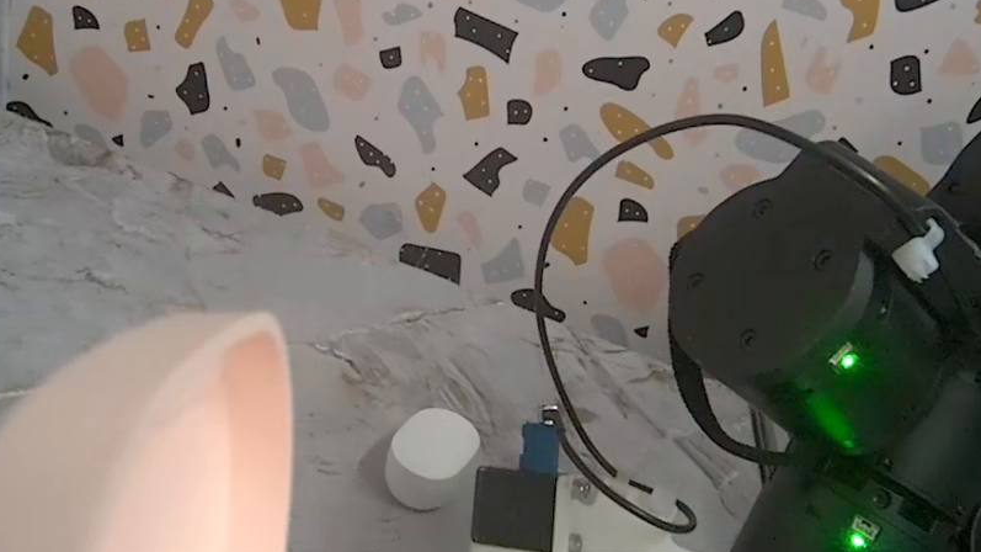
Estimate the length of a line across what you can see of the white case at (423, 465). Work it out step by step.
True span ≈ 5.6 cm
Opposite edges: (399, 504), (457, 413)
Span in the image = √((457 - 399)² + (504 - 413)²) = 108 px
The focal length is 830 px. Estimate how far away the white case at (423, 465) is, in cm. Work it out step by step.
Depth = focal length × true span / span in the image = 830 × 5.6 / 108 = 43.0 cm
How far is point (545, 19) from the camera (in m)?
0.648
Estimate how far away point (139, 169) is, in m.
0.667
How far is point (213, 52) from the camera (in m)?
0.715
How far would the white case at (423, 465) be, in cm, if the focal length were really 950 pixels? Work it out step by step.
Depth = focal length × true span / span in the image = 950 × 5.6 / 108 = 49.3 cm
